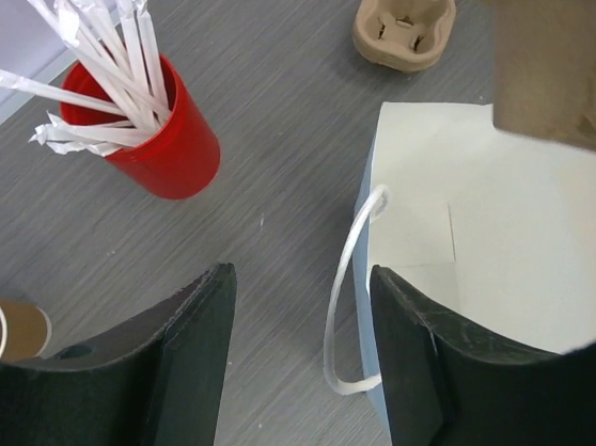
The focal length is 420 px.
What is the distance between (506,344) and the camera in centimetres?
7.7

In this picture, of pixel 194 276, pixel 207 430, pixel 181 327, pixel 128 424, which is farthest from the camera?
pixel 194 276

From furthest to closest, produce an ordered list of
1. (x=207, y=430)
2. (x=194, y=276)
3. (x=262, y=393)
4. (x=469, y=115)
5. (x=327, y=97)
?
1. (x=327, y=97)
2. (x=194, y=276)
3. (x=262, y=393)
4. (x=469, y=115)
5. (x=207, y=430)

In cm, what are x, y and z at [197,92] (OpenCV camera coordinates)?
(-12.6, -16.4, 52.8)

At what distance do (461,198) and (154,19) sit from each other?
1.480ft

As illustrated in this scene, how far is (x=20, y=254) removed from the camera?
49.8cm

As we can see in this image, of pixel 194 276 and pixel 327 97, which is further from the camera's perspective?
pixel 327 97

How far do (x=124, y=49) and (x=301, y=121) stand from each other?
21.4 centimetres

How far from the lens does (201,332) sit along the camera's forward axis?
10.3 cm

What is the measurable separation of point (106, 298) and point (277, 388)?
0.219 m

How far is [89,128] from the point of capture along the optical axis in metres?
0.332

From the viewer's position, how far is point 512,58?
4.86 inches

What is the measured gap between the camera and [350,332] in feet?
1.510

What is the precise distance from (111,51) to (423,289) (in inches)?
15.31

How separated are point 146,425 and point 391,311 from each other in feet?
0.218

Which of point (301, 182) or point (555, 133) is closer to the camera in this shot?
point (555, 133)

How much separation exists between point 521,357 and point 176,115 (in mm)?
347

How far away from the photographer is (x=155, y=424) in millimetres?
73

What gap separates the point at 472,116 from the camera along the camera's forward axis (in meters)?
0.248

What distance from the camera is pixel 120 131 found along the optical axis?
364 millimetres

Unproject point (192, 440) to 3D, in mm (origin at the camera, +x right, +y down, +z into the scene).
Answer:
(-24, 50, 96)

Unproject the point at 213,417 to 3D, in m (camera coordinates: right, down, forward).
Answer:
(-0.024, 0.055, 0.118)

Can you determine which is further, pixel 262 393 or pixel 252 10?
pixel 252 10
